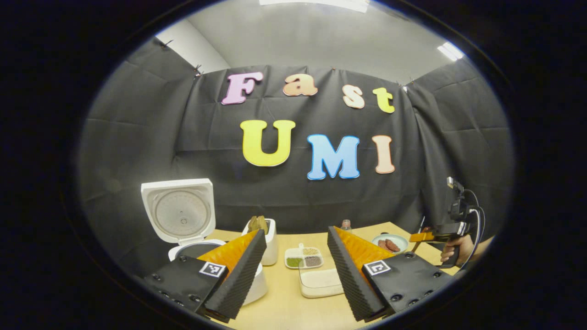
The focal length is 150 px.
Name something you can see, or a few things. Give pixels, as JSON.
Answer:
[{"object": "white chopstick holder", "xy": [268, 238]}, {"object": "white rice cooker", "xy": [183, 250]}]

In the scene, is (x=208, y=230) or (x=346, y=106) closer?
(x=208, y=230)

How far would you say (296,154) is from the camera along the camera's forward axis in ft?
3.04

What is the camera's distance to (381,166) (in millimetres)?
932

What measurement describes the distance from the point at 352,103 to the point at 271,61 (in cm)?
211.3

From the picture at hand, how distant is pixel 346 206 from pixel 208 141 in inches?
42.52

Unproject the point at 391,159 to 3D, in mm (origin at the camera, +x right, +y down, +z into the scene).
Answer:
(734, -63, 936)

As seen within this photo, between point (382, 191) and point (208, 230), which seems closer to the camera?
point (208, 230)

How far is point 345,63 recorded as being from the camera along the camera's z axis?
1821 millimetres

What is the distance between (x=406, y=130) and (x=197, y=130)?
1630 millimetres

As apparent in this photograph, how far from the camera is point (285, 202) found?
90.7 cm

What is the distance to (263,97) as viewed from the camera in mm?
932

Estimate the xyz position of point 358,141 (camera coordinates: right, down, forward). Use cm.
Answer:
(44.8, -20.4, 94.0)

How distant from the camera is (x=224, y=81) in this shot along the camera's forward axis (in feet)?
2.98

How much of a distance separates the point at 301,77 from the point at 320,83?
0.528 ft

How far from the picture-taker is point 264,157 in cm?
90.1

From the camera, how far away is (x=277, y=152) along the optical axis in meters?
0.91

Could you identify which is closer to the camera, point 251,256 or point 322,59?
point 251,256
